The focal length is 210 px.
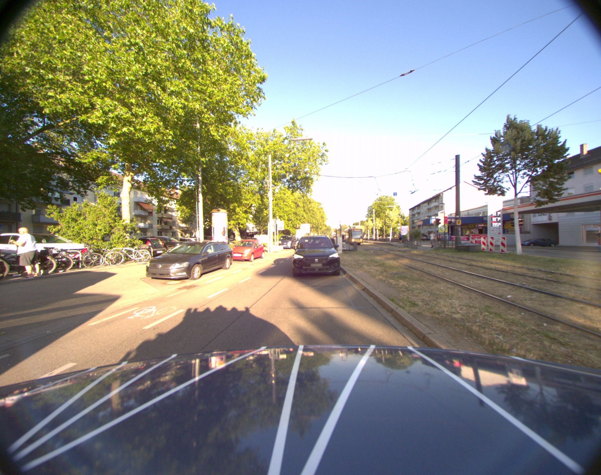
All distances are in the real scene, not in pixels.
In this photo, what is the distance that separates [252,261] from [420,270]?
9.92 m

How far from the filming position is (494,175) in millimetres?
12953

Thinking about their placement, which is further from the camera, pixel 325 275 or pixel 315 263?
pixel 325 275

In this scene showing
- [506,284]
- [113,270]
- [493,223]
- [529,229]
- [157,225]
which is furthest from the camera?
[157,225]

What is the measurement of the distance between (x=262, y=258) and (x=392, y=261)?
930cm

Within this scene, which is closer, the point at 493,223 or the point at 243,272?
the point at 243,272

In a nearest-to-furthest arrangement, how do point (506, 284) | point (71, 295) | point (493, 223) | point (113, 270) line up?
point (71, 295), point (506, 284), point (113, 270), point (493, 223)

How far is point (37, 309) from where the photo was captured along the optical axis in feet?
16.7

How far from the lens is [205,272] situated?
8.93 m

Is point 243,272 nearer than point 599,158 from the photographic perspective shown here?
Yes

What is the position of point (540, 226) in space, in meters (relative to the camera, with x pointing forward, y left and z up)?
(39.24, -44.32, 2.56)

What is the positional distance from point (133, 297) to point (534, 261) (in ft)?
57.0

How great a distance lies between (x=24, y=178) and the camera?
23.5 m

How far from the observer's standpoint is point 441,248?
21.5 m

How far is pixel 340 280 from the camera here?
7959 mm

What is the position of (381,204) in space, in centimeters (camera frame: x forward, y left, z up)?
(7585, -2864, 1276)

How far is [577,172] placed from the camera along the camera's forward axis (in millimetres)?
31778

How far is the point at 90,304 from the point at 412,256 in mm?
17124

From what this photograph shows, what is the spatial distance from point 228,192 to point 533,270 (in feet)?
80.5

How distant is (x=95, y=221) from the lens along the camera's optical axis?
1212 centimetres

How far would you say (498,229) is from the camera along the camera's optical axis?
91.5 ft

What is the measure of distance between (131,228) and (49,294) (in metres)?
7.08

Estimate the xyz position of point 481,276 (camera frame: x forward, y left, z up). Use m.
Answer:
(8.14, -6.95, -1.40)
